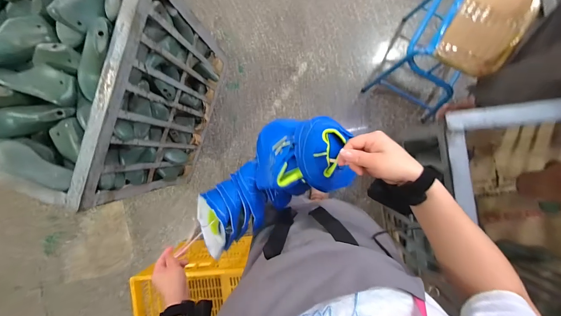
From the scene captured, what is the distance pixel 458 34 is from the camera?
79.7 cm

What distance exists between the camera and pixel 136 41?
0.600 m

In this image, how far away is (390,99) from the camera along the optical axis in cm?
130.1

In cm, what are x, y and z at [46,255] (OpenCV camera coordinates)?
(-148.0, 61.7, 161.1)

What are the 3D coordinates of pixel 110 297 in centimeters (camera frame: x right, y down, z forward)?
(-105.4, 86.5, 157.9)

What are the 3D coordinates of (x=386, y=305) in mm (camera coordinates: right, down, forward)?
(95, 132, 229)

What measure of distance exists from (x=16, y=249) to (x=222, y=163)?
1436 mm

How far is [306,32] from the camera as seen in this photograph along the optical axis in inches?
52.33

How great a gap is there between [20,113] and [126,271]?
127.3 cm

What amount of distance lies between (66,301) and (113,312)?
281 mm

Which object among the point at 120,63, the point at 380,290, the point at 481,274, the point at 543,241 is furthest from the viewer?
the point at 543,241

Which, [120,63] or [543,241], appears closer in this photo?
[120,63]

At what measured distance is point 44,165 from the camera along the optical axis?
61.9cm

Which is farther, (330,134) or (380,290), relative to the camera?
(330,134)

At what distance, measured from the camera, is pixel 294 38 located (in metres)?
1.338

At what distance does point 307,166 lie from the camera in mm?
515

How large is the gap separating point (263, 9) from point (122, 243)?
1.550 meters

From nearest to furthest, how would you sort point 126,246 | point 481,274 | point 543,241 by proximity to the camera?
1. point 481,274
2. point 543,241
3. point 126,246

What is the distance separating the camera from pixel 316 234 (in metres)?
0.483

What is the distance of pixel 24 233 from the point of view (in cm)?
157.9

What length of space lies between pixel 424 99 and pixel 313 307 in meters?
1.323

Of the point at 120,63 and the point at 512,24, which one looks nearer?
the point at 120,63

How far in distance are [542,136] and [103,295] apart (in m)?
2.438
